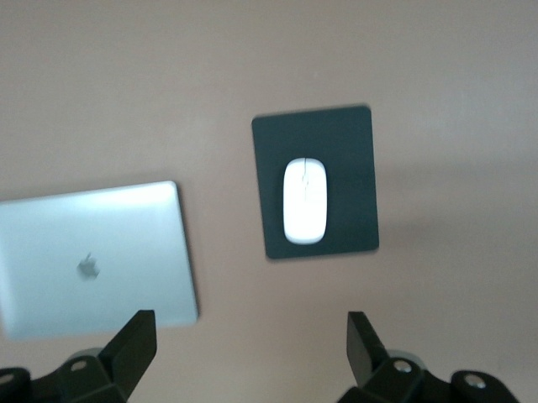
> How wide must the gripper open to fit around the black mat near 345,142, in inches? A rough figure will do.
Approx. 6 inches
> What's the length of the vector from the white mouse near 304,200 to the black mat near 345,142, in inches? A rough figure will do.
Approx. 4 inches
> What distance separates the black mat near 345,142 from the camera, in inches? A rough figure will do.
Approx. 18 inches
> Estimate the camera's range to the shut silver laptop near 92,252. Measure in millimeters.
Approx. 479 millimeters
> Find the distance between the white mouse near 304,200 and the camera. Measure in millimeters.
Approx. 438 millimeters
